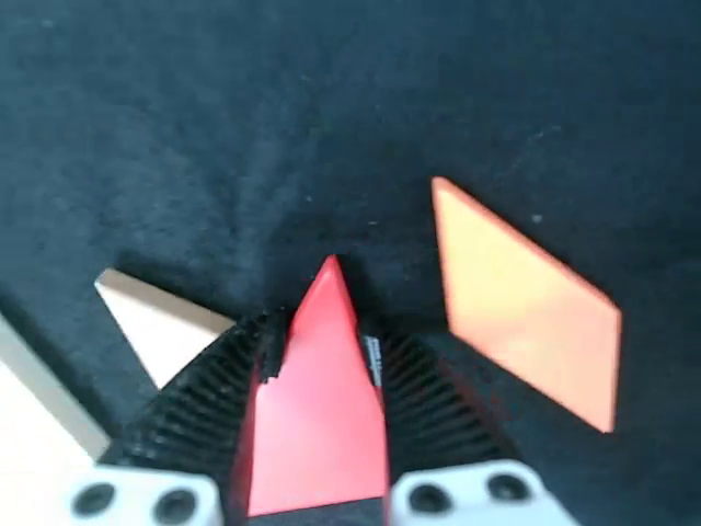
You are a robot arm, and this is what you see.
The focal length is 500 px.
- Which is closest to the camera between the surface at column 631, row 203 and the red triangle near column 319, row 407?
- the surface at column 631, row 203
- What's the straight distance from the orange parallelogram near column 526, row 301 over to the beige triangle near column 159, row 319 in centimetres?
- 8.1 cm
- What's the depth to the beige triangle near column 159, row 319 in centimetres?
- 11.2 cm
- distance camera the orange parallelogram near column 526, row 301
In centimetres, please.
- 10.7 cm
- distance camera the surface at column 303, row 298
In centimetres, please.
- 11.1 cm
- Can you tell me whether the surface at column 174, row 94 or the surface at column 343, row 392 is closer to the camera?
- the surface at column 174, row 94
